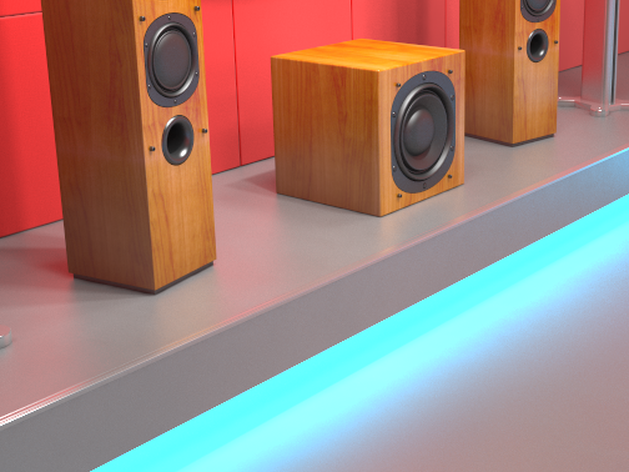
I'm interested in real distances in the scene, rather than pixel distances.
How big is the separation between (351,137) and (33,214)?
30.4 inches

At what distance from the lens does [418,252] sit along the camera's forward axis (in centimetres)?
252

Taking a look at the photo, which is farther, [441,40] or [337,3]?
[441,40]

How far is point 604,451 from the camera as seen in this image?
2079mm

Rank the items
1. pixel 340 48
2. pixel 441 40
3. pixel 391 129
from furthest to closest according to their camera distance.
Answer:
pixel 441 40, pixel 340 48, pixel 391 129

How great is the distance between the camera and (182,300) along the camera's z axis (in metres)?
2.22

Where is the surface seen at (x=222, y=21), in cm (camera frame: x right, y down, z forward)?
(-25, -58, 300)

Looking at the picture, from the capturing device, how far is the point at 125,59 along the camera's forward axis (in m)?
2.11

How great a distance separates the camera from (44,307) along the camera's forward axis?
87.1 inches

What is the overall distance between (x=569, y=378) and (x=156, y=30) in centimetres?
113

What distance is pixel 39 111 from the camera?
2633 millimetres

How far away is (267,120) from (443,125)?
61 cm

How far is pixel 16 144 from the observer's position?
2607mm

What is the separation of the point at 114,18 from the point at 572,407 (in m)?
1.19

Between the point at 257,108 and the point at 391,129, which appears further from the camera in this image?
the point at 257,108

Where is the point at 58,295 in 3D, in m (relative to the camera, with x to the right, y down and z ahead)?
(-0.51, 0.12, 2.27)

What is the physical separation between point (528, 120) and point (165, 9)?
149 centimetres

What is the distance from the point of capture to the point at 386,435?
2180 mm

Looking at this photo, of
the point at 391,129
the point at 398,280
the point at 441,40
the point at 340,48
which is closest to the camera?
the point at 398,280

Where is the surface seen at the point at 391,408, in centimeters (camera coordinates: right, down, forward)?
(16, 35, 228)

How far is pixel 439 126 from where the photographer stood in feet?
9.21

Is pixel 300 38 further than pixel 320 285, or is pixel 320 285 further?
pixel 300 38

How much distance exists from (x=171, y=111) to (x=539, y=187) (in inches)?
43.7
